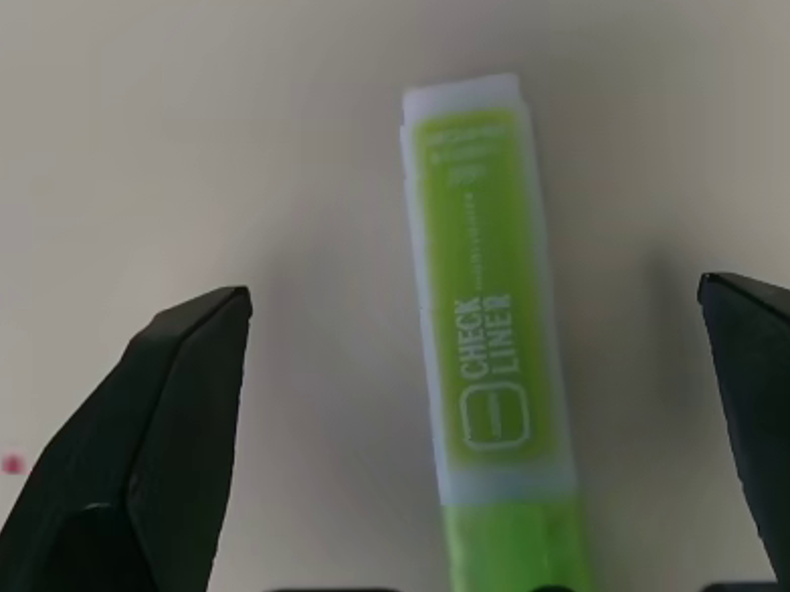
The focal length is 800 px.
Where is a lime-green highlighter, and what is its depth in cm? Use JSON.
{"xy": [491, 378], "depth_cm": 14.2}
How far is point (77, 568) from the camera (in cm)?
7.6
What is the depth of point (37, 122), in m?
0.18
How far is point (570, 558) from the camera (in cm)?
14.0
